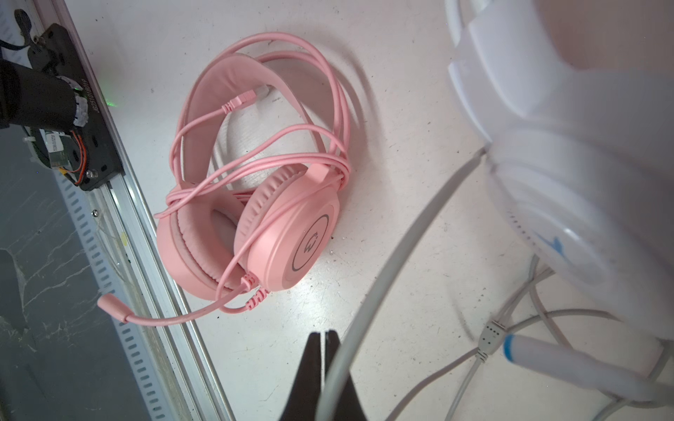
Prompt: Could you estimate how far the surface at column 546, row 144 is from the camera?
Response: 75 millimetres.

Prompt: Could you estimate how far the surface at column 231, row 268 is from the camera?
Response: 163 millimetres.

Prompt: Could you estimate how far the surface at column 137, row 73 is from the camera?
Response: 295 millimetres.

Prompt: Could you estimate how far the surface at column 99, row 371 is from the camera?
Response: 350 millimetres.

Prompt: Could you estimate how far the surface at column 114, row 163 is from the camera?
Response: 306 millimetres.

